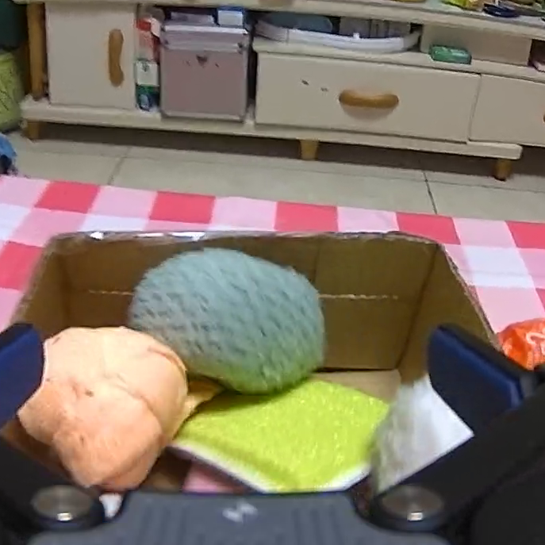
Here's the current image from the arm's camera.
A graduated filter darkens the photo progressively toward its bottom edge. Which of the green sponge or the teal yarn ball at pixel (229, 321) gets darkened more?
The green sponge.

Along the camera's left-right direction, which way would the peach plush have to move to get farther from the teal yarn ball at pixel (229, 321): right or left?
Left.

Is it untrue that the green sponge is not right of the peach plush?
Yes.

Going left to right through the image, is the white fluffy ball at pixel (408, 436) the first of the white fluffy ball at pixel (408, 436) and the green sponge you would count?
No.

Suppose two copies of the white fluffy ball at pixel (408, 436) slid sideways at the same speed in opposite directions. Which way, right or left, is the one that exits the photo first going?
Right.

